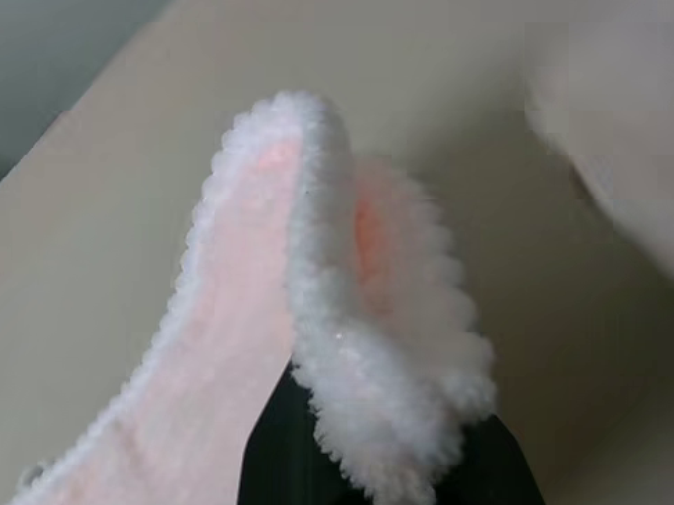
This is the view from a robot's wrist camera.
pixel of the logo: logo not found
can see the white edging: yep
